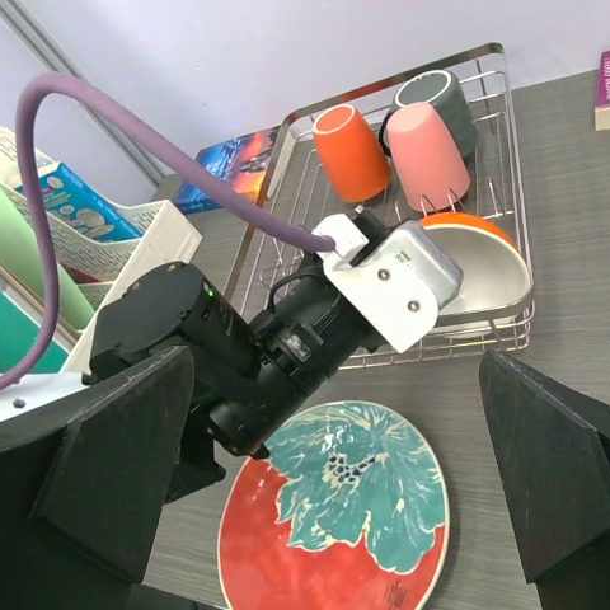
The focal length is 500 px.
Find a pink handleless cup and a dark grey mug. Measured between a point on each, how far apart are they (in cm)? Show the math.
Pink handleless cup: pixel (433, 174), depth ≈ 54.9 cm
Dark grey mug: pixel (436, 88), depth ≈ 58.0 cm
Offset across the image ≈ 11.0 cm
Depth offset = 58.0 - 54.9 = 3.1 cm
Total distance = √(offset across the image² + depth offset²) = √(11.0² + 3.1²) = 11.4 cm
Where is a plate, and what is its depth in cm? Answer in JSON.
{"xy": [334, 524], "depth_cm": 43.1}
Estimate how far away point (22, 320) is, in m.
0.59
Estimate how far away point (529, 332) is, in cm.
47.3
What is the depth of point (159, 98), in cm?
89.5
